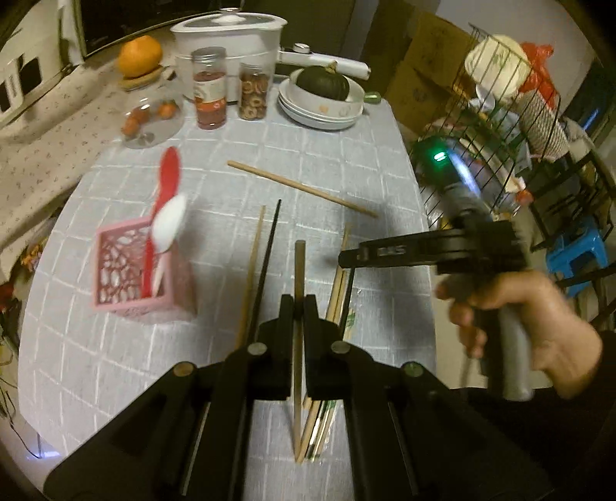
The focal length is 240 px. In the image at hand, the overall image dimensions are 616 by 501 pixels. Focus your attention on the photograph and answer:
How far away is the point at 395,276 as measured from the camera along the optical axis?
0.299 m

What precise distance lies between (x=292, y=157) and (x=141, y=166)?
0.252 meters

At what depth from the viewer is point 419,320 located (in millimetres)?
274

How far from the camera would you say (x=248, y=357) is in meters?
0.073

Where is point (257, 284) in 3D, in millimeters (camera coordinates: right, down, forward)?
(-46, 47, 264)

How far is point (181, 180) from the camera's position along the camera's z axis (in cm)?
31.2

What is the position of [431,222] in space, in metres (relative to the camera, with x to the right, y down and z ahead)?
(0.367, -0.057, 0.579)

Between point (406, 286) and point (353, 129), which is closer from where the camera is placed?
point (406, 286)

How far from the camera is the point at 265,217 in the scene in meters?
0.307

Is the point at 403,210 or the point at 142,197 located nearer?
the point at 142,197

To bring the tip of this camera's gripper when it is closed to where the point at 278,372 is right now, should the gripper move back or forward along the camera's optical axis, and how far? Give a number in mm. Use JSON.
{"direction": "back", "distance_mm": 61}

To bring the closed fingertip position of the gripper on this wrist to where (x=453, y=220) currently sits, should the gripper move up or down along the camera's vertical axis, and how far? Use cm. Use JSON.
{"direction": "up", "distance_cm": 5.0}

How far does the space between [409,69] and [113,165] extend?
1137mm

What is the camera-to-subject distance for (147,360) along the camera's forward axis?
19.8 centimetres

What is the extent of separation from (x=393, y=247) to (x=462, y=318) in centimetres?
8.0

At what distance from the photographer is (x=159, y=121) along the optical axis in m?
0.319

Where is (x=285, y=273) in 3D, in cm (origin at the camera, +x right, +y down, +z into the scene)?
(-1.4, 3.5, 27.7)

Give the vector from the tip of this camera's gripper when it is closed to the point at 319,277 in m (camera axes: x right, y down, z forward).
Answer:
(0.026, 0.007, 0.150)

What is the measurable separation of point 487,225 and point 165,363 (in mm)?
310

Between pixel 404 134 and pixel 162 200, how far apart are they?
1102mm

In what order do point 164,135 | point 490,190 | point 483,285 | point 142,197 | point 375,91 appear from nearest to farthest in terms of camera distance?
1. point 483,285
2. point 142,197
3. point 164,135
4. point 490,190
5. point 375,91

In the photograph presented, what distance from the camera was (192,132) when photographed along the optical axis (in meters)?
0.363

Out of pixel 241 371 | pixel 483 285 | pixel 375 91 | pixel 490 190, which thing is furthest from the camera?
pixel 375 91

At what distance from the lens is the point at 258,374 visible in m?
0.069

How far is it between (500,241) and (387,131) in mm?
440

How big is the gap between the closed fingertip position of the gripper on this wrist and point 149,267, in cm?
14.8

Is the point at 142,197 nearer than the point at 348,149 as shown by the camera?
Yes
